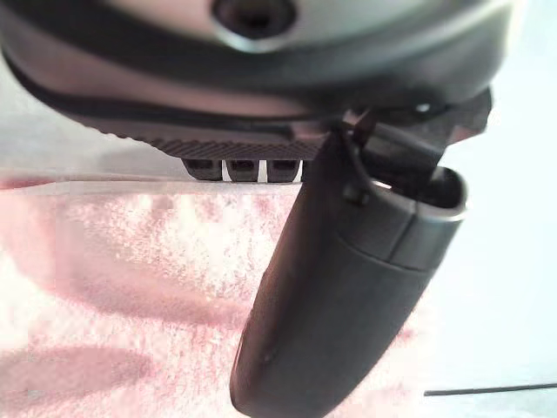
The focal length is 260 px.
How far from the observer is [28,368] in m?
0.119

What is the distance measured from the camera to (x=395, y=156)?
52mm

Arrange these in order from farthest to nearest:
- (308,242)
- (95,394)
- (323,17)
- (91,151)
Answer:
1. (91,151)
2. (95,394)
3. (308,242)
4. (323,17)

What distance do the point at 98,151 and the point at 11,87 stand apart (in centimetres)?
9.6

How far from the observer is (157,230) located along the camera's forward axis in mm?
129

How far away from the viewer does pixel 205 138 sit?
0.062 metres

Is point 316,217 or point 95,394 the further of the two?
point 95,394

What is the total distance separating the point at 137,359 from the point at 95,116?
0.117 meters

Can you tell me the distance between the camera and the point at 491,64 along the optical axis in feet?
0.148

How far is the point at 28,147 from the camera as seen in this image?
16.2 cm

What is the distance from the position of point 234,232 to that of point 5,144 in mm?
158

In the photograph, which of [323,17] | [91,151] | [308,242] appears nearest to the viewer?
[323,17]

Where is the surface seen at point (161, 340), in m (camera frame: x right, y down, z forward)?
(-0.057, 0.060, 0.127)

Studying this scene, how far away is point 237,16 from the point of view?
0.131ft

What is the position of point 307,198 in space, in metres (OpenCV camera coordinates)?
(0.007, -0.005, 0.062)

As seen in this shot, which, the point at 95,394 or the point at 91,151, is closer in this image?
the point at 95,394

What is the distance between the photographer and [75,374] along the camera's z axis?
0.122 meters

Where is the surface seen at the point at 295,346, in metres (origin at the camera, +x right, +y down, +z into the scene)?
(0.004, 0.032, 0.066)

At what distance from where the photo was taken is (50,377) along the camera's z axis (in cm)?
12.0

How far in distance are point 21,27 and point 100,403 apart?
0.148 m

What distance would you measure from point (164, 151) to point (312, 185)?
50mm

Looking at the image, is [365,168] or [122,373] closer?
[365,168]

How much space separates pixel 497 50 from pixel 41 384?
7.71 inches
